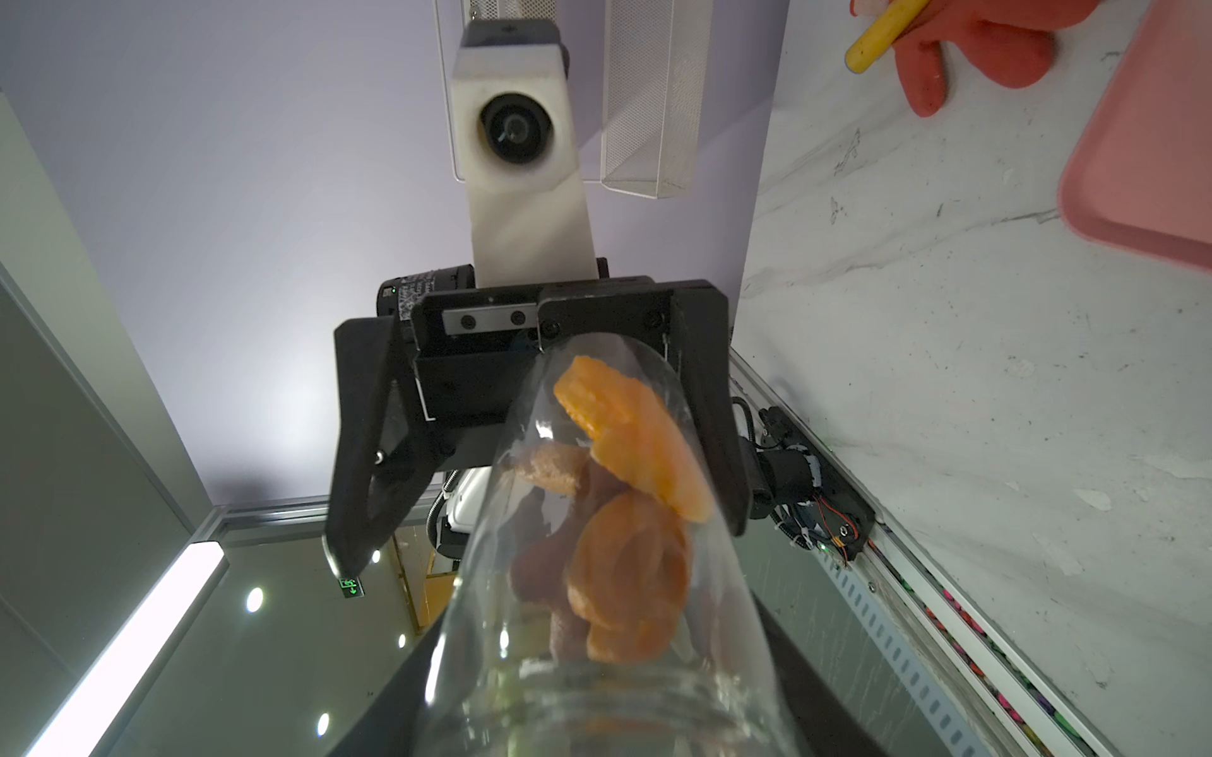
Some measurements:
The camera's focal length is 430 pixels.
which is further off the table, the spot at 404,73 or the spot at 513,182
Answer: the spot at 404,73
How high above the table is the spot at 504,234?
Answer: 35.1 cm
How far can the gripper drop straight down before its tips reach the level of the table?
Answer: 33.1 cm
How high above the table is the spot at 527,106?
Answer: 34.0 cm
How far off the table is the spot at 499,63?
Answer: 34.8 cm
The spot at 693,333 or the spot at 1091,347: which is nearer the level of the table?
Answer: the spot at 1091,347
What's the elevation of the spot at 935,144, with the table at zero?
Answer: 0.0 cm
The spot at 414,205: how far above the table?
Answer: 49.8 cm
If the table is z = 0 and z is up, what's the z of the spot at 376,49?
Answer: 51.1 cm
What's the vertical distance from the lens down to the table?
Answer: 34.3 cm
